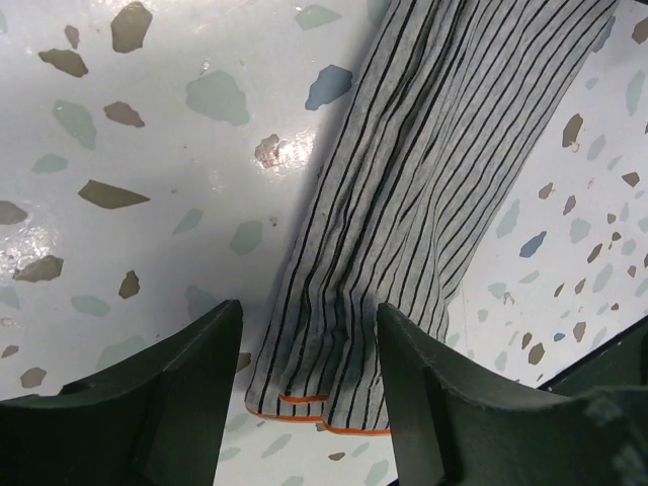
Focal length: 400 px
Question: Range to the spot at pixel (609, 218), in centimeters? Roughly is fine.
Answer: 23 cm

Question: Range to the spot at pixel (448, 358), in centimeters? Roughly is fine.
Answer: 9 cm

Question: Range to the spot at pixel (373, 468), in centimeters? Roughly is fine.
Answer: 23 cm

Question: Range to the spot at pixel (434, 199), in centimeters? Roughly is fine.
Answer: 16 cm

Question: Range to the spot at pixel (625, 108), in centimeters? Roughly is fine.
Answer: 20 cm

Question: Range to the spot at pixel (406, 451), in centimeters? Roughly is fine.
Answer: 10 cm

